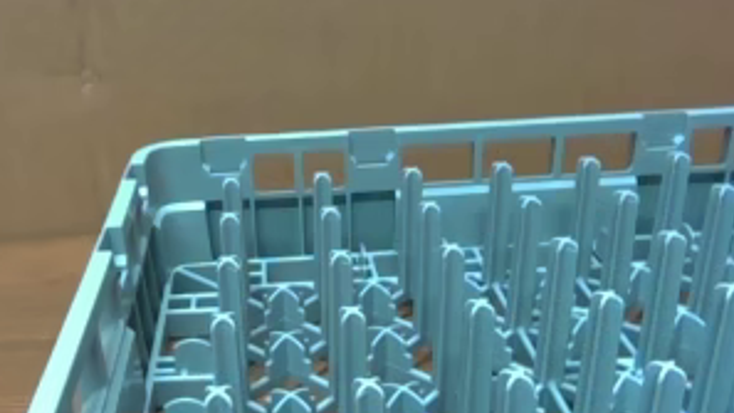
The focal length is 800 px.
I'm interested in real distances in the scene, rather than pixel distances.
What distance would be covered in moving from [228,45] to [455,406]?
0.318 metres

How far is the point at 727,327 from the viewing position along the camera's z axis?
0.352 meters

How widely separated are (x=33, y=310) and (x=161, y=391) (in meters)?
0.169

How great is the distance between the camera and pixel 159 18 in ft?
1.859

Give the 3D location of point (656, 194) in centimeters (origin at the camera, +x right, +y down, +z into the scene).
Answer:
(16.6, -0.6, 48.9)

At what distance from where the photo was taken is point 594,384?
35.2 centimetres

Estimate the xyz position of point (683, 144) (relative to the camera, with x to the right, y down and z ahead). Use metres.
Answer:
(0.178, -0.034, 0.482)

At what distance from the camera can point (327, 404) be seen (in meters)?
0.393

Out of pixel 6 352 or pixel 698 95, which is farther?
pixel 698 95

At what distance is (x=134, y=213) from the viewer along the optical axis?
43.3 centimetres

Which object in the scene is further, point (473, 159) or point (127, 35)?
point (127, 35)

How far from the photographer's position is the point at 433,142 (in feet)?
1.652

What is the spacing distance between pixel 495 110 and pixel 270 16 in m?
0.181

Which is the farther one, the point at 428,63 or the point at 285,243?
the point at 428,63

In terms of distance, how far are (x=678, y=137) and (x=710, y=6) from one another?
0.574 feet

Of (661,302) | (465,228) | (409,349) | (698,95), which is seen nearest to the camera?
(661,302)

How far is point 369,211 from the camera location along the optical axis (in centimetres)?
51.5

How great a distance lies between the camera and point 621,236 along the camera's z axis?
1.424 feet

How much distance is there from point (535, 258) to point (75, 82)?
0.353 meters

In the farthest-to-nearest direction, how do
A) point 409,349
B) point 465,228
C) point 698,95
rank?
point 698,95
point 465,228
point 409,349

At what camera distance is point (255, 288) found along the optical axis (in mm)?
484

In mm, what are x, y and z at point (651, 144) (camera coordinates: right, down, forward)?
(159, -34, 480)

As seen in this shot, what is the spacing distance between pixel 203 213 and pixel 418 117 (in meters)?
0.196
